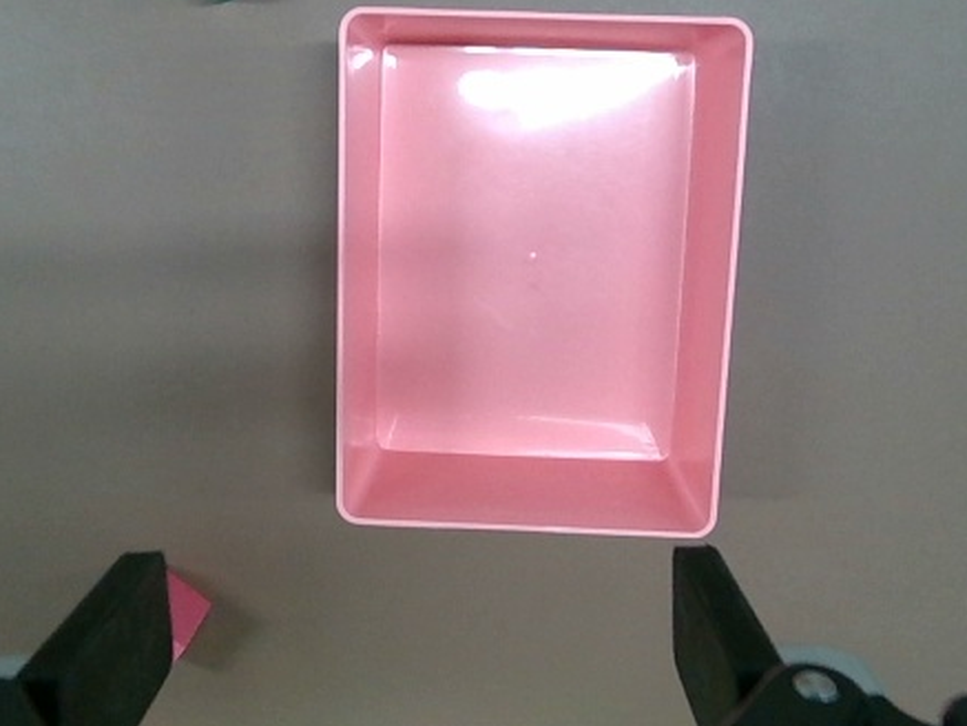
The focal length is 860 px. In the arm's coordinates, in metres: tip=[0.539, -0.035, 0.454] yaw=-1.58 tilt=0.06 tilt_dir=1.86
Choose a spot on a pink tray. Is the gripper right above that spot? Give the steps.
Pink tray: at (536, 490)
Where the gripper would land: (494, 246)
Offset right in the picture ≈ 0.029 m
Offset up in the picture ≈ -0.166 m
Picture right, in the arm's axes = (cos(yaw), sin(yaw)) = (cos(-1.58), sin(-1.58)) = (-0.009, -1.000)
Picture up, in the arm's axes = (-sin(yaw), cos(yaw)) = (1.000, -0.009)
Move = offset right × picture right + offset up × picture up = 0.029 × (-0.009, -1.000) + (-0.166) × (1.000, -0.009) = (-0.166, -0.028) m
Goal = tip + move = (0.539, -0.035) + (-0.166, -0.028) = (0.373, -0.063) m
Distance to move = √((-0.166)² + (-0.028)²) = 0.168 m
Lined up (within 0.02 m)? 0.168 ≥ 0.02, so no
